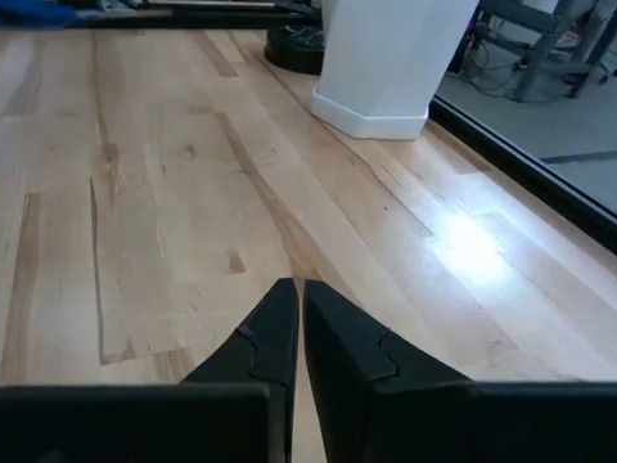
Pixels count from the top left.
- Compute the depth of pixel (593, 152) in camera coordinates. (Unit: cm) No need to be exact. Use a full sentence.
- The camera sees pixel (593, 152) at a depth of 226 cm.
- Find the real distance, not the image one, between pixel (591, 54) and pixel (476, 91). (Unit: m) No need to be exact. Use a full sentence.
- The Euclidean distance from pixel (591, 54) to pixel (476, 91) measures 1.13 m.
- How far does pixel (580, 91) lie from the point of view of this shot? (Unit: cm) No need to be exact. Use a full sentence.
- The camera is separated from pixel (580, 91) by 303 cm.
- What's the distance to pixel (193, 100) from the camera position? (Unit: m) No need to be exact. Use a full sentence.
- The distance between the lens and pixel (193, 100) is 0.43 m.
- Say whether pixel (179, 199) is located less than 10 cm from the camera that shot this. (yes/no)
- No.
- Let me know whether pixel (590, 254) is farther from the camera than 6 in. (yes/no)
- Yes.
